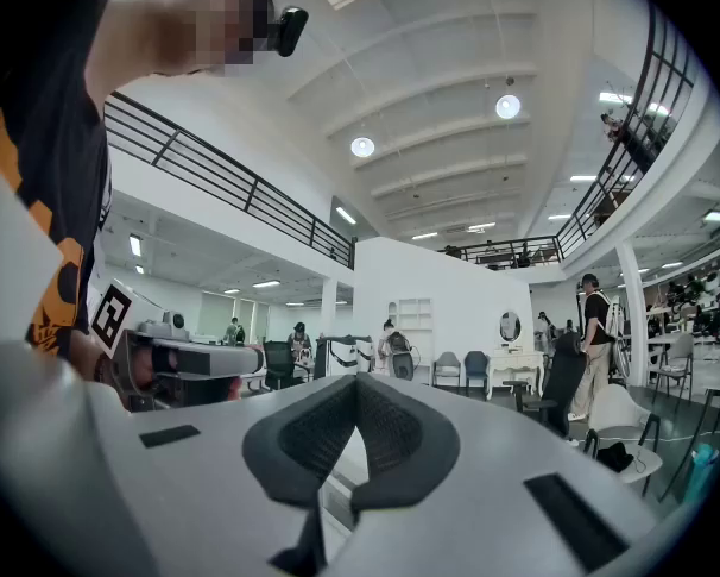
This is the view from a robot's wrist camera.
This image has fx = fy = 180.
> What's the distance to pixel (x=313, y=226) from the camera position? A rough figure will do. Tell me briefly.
The depth is 3.4 m.
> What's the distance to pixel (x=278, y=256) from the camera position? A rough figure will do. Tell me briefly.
The depth is 2.6 m.
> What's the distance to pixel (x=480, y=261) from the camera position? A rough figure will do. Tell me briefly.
The depth is 4.3 m.
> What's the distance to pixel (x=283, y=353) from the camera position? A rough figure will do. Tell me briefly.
The depth is 2.4 m.
